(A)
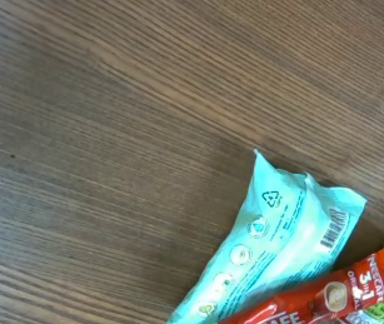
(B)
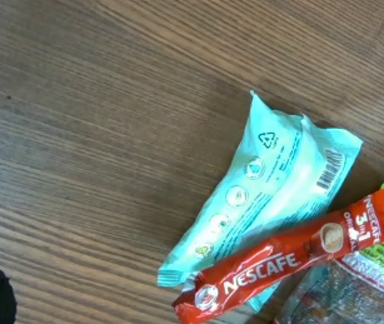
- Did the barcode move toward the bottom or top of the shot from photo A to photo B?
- Top
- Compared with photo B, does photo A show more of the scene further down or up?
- Up
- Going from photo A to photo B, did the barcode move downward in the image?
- No
